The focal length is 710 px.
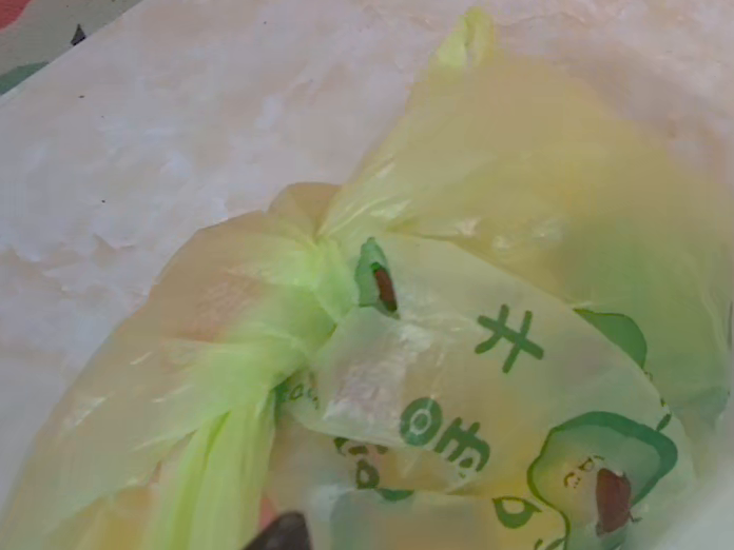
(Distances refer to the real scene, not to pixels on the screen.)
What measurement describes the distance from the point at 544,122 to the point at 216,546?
0.144 meters

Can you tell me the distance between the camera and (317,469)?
0.716ft

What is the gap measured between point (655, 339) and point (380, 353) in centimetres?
9.4

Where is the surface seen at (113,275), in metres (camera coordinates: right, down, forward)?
(-0.122, -0.005, 0.443)

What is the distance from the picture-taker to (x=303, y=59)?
1.573ft

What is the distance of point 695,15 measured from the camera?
0.396 m

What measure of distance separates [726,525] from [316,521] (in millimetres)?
171

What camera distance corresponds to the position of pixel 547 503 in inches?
9.17

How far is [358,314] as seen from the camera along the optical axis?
0.224m

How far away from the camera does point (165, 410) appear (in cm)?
22.4

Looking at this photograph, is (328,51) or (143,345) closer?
(143,345)

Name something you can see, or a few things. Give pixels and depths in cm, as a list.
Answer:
- knot (310, 297): 23.2 cm

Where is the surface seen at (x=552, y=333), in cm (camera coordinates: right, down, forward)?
(5.5, 1.7, 21.2)

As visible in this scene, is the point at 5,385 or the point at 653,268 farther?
the point at 5,385

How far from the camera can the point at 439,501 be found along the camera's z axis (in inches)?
8.59

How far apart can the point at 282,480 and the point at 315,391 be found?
22 millimetres

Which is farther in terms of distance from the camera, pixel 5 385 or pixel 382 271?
pixel 5 385

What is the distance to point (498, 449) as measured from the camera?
0.709 ft
